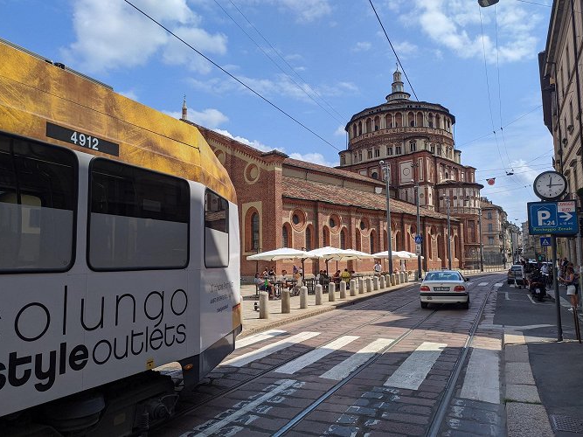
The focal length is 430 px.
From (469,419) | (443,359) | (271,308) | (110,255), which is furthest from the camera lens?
(271,308)

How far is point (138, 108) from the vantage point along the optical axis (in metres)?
4.36

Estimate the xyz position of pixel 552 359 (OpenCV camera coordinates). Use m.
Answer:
(4.68, 2.53, 7.68)

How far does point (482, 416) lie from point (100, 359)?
447 centimetres

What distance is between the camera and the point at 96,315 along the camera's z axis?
11.5 ft

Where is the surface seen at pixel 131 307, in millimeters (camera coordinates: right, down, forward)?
(-1450, 804, 3872)

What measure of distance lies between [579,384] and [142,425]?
19.5 feet

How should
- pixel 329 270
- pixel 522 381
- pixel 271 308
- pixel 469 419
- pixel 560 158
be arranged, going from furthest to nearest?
pixel 329 270, pixel 560 158, pixel 271 308, pixel 522 381, pixel 469 419

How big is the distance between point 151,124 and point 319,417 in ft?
12.9

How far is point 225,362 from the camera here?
803cm

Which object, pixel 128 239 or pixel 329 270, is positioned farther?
pixel 329 270

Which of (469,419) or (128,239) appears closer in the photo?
(128,239)

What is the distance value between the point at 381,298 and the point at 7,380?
67.2 feet

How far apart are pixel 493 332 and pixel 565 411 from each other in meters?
6.41

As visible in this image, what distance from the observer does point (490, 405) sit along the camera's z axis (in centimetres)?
564

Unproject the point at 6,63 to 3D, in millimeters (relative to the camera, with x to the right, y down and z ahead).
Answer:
(-2073, -1129, 3103)

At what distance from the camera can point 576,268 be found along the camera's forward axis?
23250 mm

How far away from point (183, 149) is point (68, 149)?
1.63m

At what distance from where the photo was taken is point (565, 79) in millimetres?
23936

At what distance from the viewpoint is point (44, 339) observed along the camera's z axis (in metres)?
3.08

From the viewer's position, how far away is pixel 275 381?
6776 mm

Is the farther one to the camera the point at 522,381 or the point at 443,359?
the point at 443,359

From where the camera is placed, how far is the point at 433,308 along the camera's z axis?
16.6 meters
